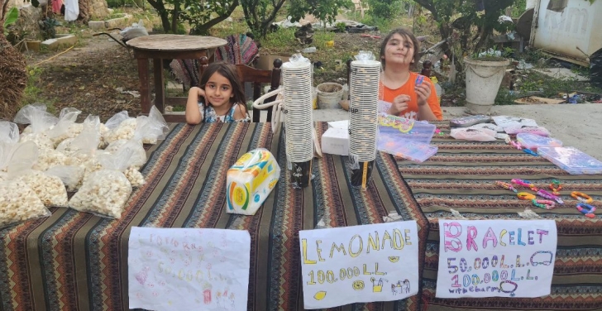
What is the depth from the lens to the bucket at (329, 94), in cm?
498.0
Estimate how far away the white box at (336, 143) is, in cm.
189.0
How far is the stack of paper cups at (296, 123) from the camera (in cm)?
147.1
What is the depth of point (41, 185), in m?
1.463
